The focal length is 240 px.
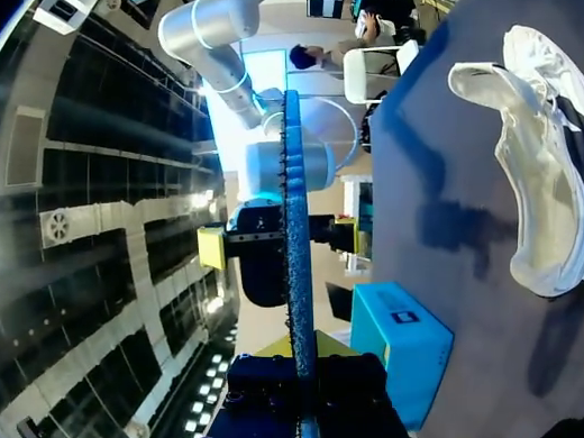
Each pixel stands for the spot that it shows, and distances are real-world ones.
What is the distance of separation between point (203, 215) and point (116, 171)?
9.474 feet

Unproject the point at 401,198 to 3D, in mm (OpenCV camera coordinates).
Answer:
(325, -67, 656)

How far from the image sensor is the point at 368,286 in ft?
2.192

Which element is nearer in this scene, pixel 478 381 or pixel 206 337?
pixel 478 381

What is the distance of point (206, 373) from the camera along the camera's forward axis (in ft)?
14.969

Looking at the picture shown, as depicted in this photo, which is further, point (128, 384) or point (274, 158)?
point (128, 384)

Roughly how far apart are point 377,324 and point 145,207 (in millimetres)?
4774

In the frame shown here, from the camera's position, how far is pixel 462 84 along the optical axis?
0.128 metres

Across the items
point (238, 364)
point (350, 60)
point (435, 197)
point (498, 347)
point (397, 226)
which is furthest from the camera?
point (350, 60)

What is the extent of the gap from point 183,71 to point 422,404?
21.990 ft

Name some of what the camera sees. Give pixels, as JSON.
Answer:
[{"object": "insole", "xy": [297, 247]}]

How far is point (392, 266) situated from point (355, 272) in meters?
1.140

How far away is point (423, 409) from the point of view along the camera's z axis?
0.340 meters

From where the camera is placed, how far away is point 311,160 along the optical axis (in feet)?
1.334

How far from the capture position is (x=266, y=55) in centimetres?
142.9

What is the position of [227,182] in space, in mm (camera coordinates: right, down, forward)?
(-667, -382, 2376)

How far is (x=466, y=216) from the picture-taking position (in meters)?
0.336

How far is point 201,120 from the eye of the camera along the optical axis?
568.1 cm
